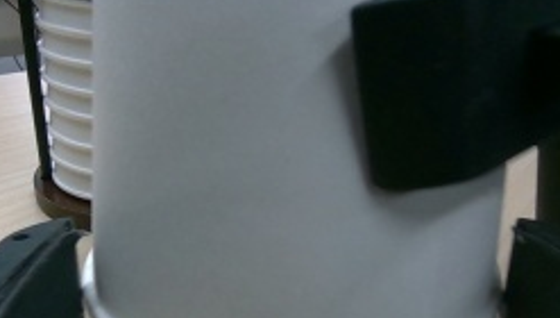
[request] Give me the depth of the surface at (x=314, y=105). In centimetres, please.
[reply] 6.3
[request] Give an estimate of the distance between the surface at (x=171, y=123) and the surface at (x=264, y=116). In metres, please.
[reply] 0.014
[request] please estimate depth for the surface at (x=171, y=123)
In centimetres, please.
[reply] 6.8
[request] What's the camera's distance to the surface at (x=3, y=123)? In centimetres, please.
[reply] 38.5
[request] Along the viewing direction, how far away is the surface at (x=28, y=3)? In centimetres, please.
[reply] 24.3
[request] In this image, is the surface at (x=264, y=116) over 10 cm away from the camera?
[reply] No.
